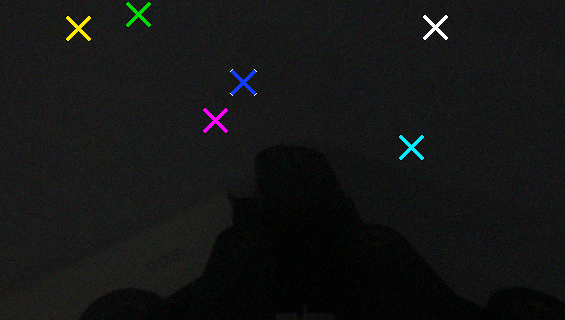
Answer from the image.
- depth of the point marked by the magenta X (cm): 11.7
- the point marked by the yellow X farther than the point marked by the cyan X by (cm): 2.3
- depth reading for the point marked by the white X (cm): 11.4
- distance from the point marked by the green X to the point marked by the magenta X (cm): 4.9
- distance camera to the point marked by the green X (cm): 12.8
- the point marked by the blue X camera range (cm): 11.8
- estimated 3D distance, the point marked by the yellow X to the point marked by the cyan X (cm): 11.8
